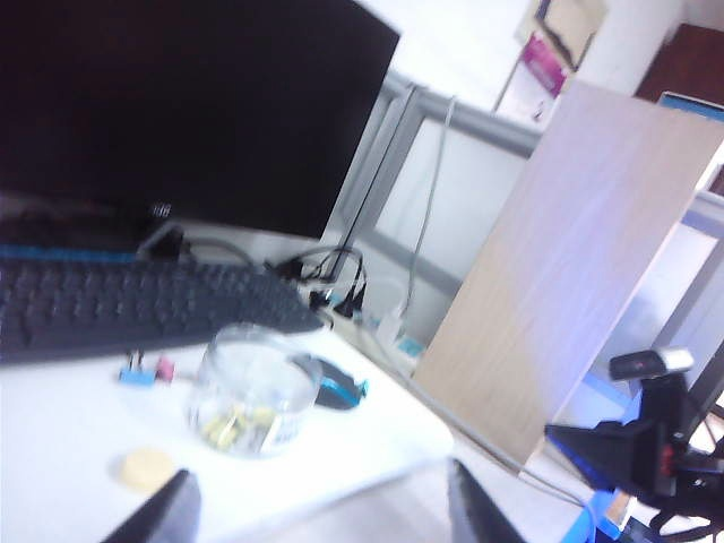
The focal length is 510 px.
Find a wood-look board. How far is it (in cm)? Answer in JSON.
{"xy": [566, 260], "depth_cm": 68.5}
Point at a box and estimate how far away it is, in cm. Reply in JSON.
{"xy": [251, 390], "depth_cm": 38.6}
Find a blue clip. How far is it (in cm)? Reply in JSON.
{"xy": [137, 376], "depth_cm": 42.6}
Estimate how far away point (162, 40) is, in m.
0.497
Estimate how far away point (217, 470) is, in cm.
38.1
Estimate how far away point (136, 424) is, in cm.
38.5
